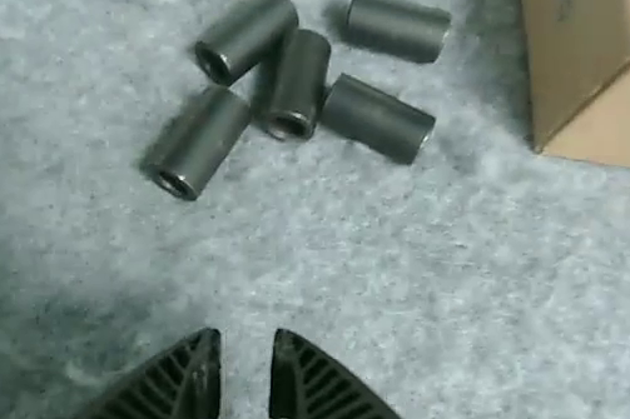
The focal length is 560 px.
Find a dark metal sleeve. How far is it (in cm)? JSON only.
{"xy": [238, 41], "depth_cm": 18.3}
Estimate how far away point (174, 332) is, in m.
0.160
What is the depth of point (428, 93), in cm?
19.8
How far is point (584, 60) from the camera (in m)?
0.167
